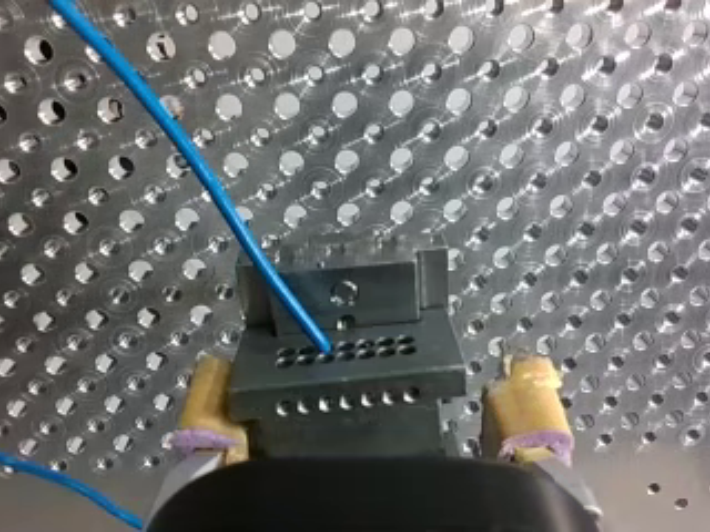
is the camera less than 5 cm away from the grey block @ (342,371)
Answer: No.
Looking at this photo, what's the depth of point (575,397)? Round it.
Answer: About 29 cm.
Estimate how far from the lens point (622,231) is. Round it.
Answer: About 26 cm.
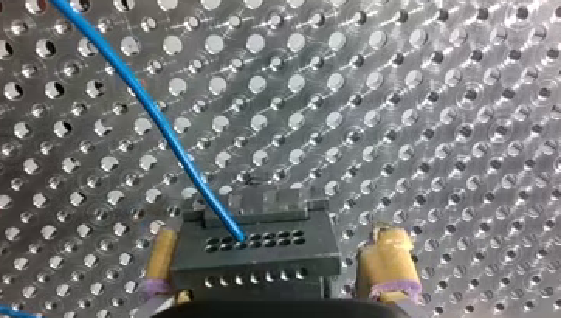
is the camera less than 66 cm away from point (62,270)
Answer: Yes.
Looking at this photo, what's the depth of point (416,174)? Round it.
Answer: About 26 cm.
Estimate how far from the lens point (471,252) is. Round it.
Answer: About 28 cm.
